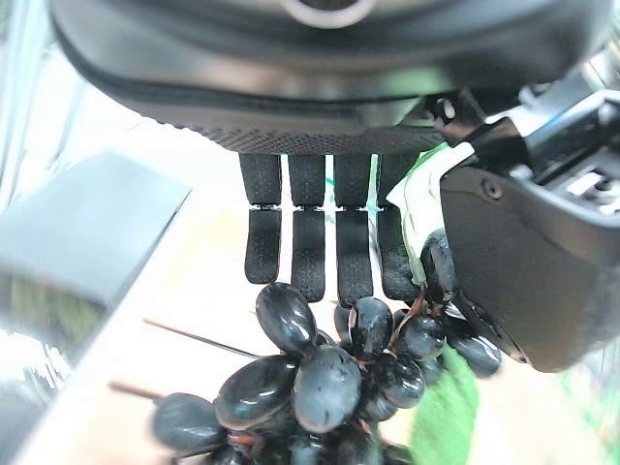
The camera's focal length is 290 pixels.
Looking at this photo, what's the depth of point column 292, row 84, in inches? 2.0 inches
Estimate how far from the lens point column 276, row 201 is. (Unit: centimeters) 14.0 centimeters
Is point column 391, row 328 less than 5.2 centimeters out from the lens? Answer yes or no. no
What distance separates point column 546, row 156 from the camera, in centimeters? 6.6 centimeters
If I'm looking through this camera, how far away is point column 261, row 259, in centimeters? 13.7 centimeters
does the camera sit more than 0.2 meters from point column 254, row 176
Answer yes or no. no
